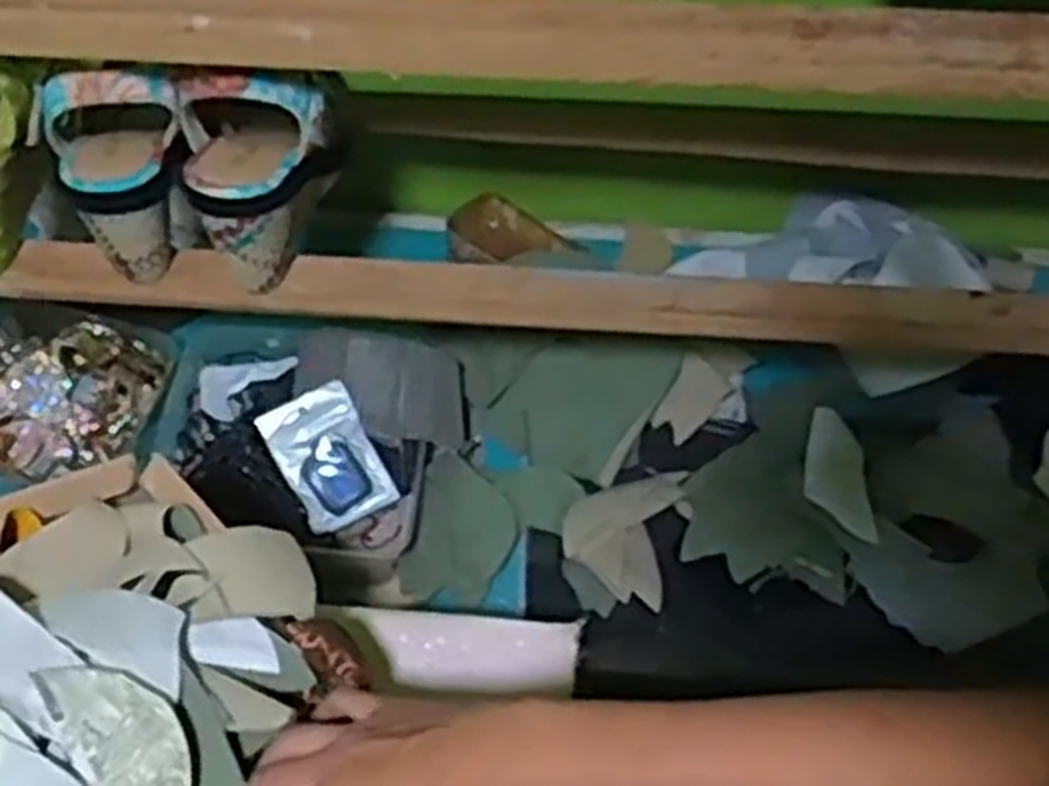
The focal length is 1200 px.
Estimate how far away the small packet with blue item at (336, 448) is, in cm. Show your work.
Opposite edges: (294, 398), (361, 522)
Real size ≈ 10.3 cm
Size in the image = √((361 - 294)² + (522 - 398)²) = 141 px
Distance = focal length × real size / size in the image = 1200 × 10.3 / 141 = 87.7 cm
